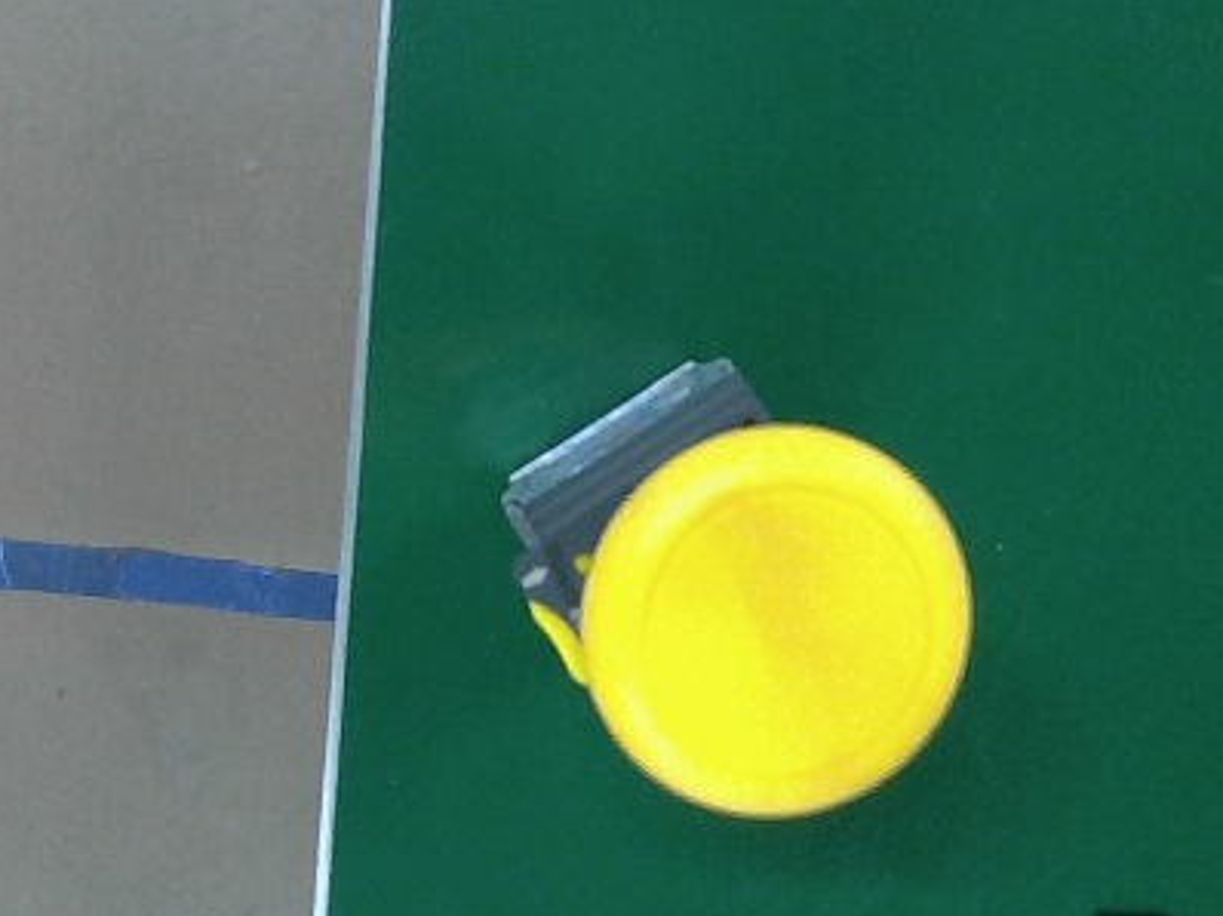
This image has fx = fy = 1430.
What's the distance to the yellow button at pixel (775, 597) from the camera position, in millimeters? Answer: 156 mm
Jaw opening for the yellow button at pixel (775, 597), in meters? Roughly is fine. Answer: 0.04 m
